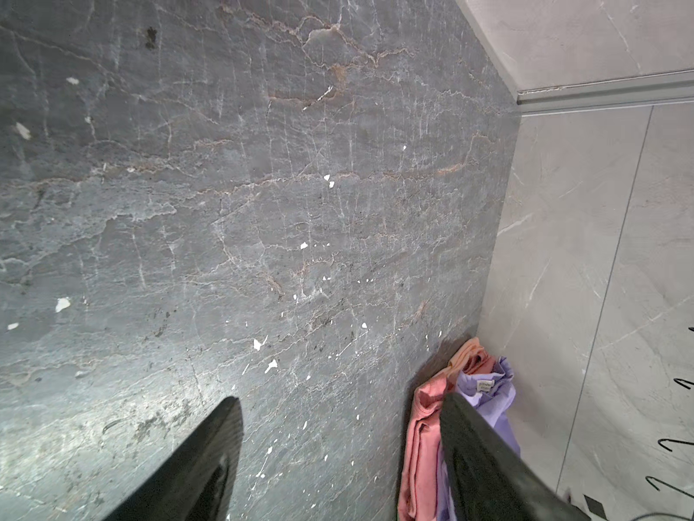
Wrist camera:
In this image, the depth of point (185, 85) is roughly 14.6 centimeters.
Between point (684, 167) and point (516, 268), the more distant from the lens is point (516, 268).
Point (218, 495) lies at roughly 8.1 centimeters from the camera.
